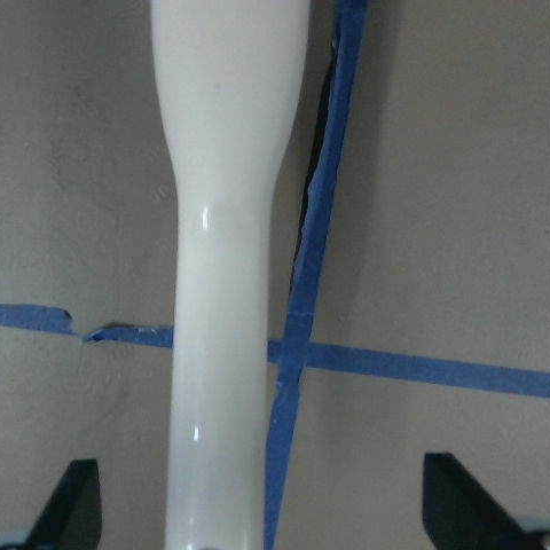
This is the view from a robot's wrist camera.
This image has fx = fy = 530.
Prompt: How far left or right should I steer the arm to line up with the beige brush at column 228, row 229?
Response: Left 0.9cm

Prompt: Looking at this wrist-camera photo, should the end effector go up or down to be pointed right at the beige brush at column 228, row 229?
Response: Up

